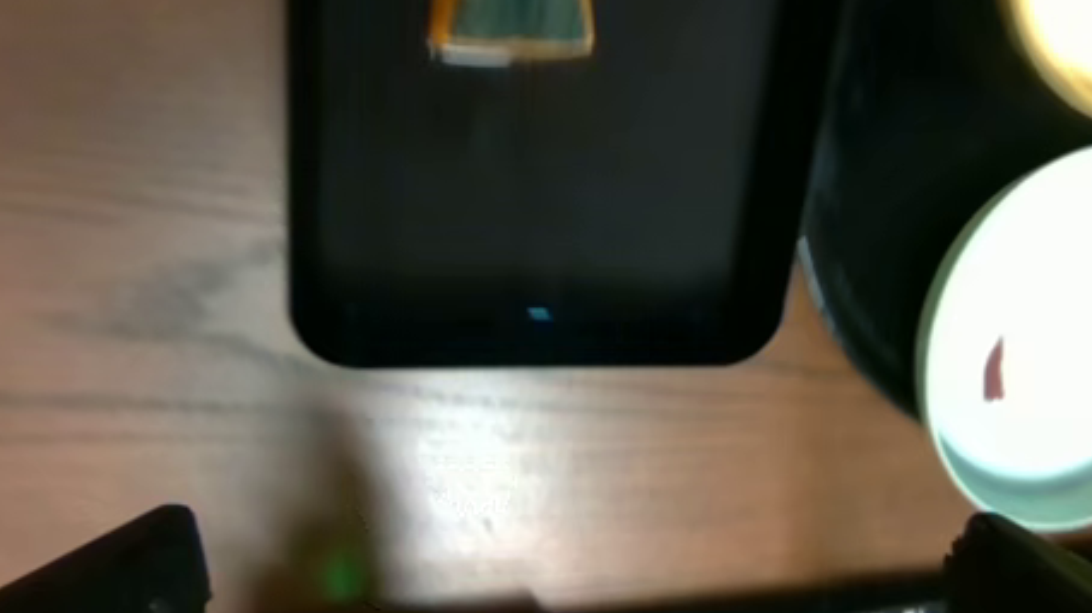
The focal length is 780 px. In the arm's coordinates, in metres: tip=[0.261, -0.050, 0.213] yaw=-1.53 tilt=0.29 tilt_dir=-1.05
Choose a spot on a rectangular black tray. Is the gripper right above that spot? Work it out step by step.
Rectangular black tray: at (549, 205)
Going straight down, the gripper lands at: (429, 186)
Gap right in the picture: about 0.046 m
Gap up in the picture: about -0.009 m
Picture right, in the arm's axes = (cos(yaw), sin(yaw)) = (cos(-1.53), sin(-1.53)) = (0.041, -0.999)
Picture up, in the arm's axes = (-sin(yaw), cos(yaw)) = (0.999, 0.041)
Move = gap right * picture right + gap up * picture up = 0.046 * (0.041, -0.999) + (-0.009) * (0.999, 0.041) = (-0.007, -0.046) m
Goal = tip + move = (0.261, -0.050) + (-0.007, -0.046) = (0.254, -0.096) m
Distance to move = sqrt((-0.007)^2 + (-0.046)^2) = 0.047 m
Lined up (within 0.02 m)? 0.047 >= 0.02, so no
